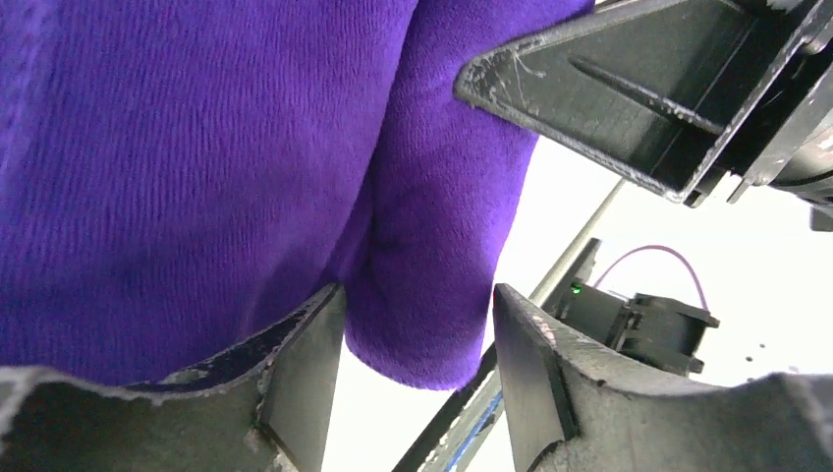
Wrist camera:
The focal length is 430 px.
From the end effector fingertips to the purple cloth seen at (328, 157) it is 6cm.
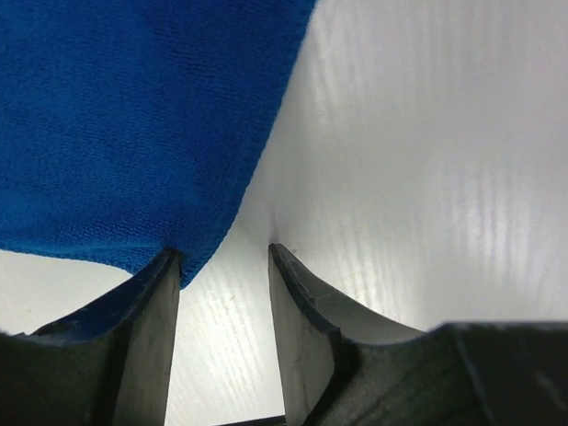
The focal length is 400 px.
From the end effector fingertips to the royal blue towel seen at (58, 109) it is 7cm.
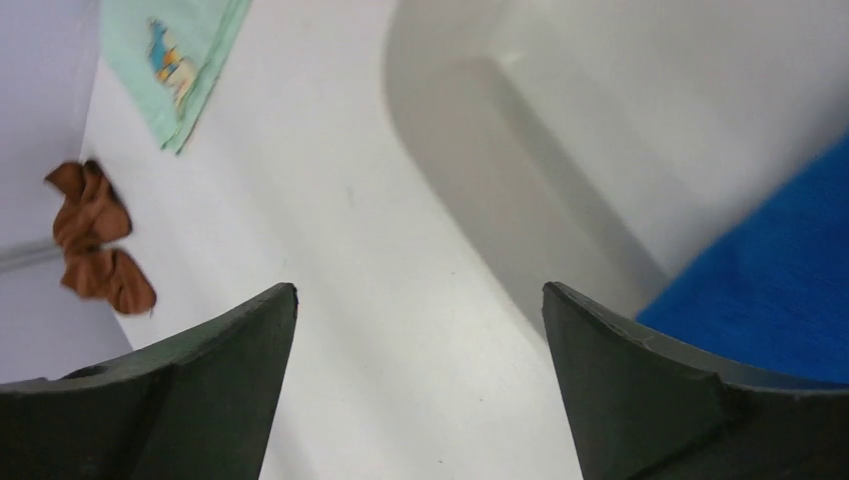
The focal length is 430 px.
From the end effector fingertips to the royal blue towel seen at (753, 305) it is 15cm.
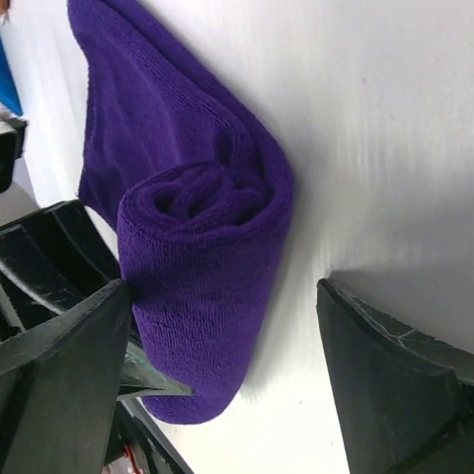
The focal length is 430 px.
From the end effector fingertips to the purple towel seen at (188, 185) it is 4cm.
